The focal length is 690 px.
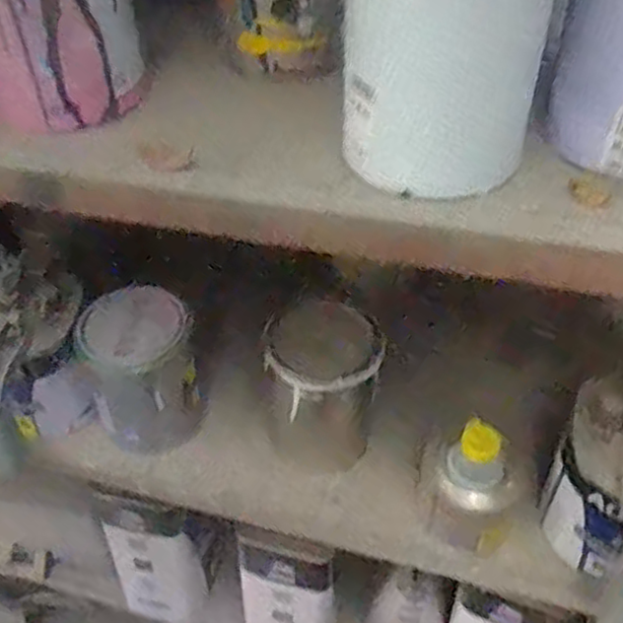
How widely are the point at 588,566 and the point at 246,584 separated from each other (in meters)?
0.356

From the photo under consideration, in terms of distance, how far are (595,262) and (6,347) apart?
1.560ft

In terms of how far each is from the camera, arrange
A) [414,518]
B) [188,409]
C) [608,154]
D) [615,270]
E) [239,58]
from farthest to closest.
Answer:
[188,409], [414,518], [239,58], [608,154], [615,270]

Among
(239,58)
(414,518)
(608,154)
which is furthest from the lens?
(414,518)

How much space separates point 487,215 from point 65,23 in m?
0.271

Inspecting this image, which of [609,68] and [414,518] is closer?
[609,68]

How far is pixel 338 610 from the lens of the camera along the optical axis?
855 millimetres

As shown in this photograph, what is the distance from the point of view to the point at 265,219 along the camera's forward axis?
381 mm

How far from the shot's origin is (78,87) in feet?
1.392

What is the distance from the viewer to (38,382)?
0.643 m

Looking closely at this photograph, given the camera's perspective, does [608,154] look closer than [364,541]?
Yes

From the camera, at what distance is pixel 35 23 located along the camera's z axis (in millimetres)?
390

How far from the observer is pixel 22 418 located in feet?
2.168

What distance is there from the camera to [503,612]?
0.689 m

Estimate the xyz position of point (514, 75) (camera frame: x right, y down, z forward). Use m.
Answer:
(0.106, -0.125, 0.363)

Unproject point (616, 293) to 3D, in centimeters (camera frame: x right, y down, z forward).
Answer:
(15.2, -1.0, 35.2)

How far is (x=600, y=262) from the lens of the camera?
1.146ft

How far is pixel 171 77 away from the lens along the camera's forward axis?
1.546ft

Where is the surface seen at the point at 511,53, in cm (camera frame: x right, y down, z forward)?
(10.2, -13.3, 35.3)

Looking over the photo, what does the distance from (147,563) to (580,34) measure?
2.422 feet

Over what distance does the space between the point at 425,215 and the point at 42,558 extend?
0.804 meters

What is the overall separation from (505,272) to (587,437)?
0.750 ft

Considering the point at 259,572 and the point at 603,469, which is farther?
the point at 259,572
